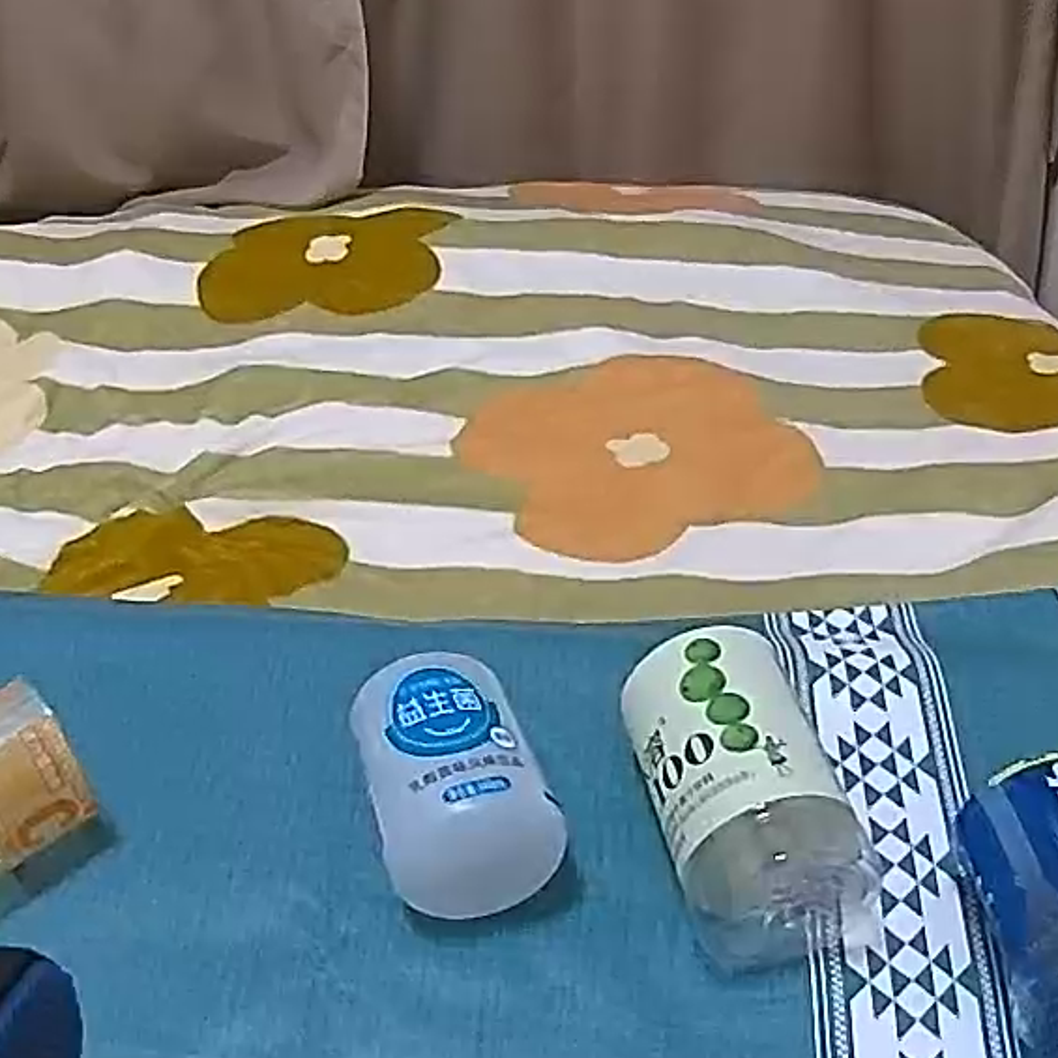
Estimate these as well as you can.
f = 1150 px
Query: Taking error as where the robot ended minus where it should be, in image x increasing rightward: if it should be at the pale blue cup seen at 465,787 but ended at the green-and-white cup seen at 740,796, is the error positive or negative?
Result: positive
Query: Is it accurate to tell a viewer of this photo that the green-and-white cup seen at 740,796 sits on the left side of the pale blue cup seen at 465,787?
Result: no
